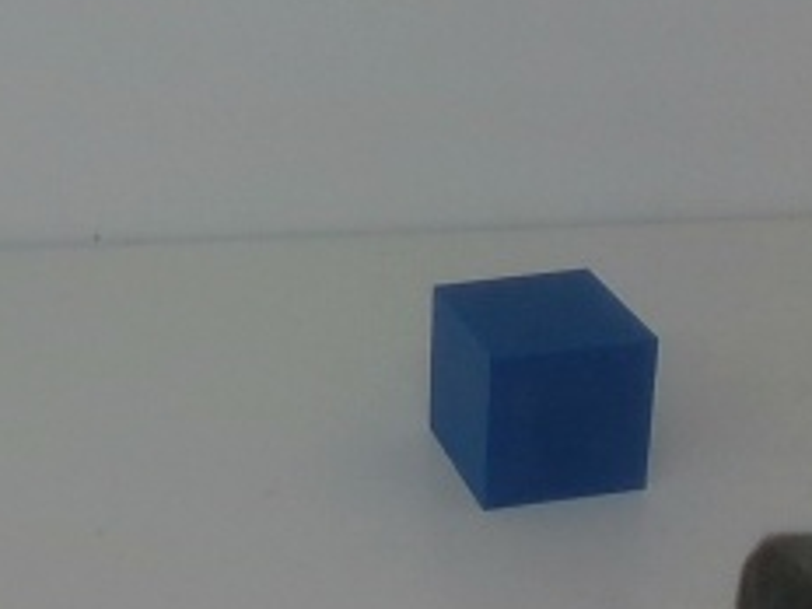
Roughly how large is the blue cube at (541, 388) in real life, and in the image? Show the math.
Physical size: about 6.7 cm
Endpoints: (432, 401), (651, 376)
Apparent size = sqrt((651 - 432)^2 + (401 - 376)^2) = 220 px
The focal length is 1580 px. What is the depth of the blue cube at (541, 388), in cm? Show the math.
Distance = focal length * physical size / apparent size = 1580 * 6.7 / 220 = 48.1 cm
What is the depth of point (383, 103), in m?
0.628
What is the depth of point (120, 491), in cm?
48.4
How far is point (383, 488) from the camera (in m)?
0.480
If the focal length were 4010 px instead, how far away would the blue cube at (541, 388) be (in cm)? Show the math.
Distance = focal length * physical size / apparent size = 4010 * 6.7 / 220 = 122.1 cm
